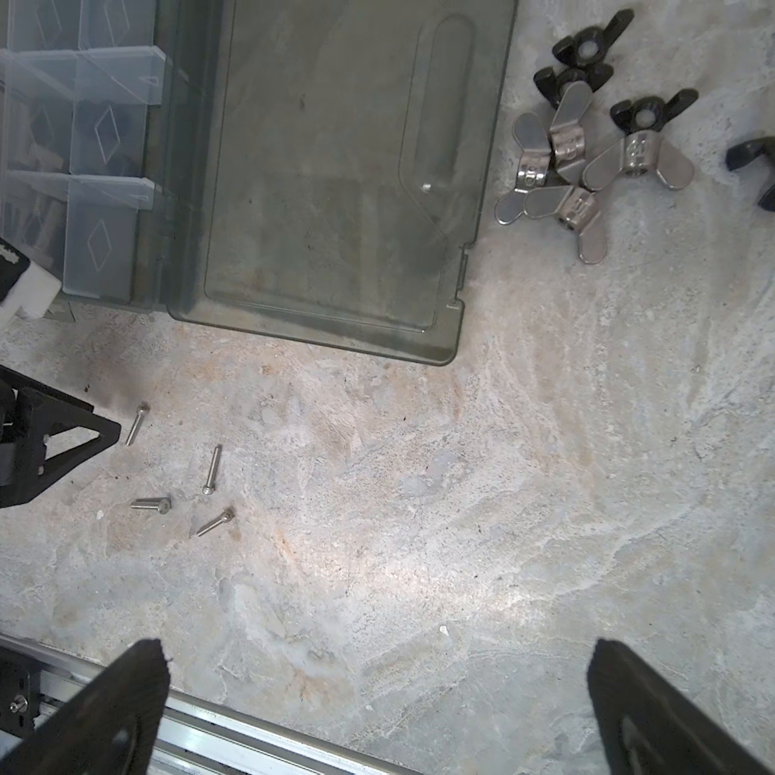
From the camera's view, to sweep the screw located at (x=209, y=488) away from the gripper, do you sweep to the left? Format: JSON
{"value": "yes"}
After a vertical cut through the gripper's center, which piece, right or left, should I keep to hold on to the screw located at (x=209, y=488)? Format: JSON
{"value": "left"}
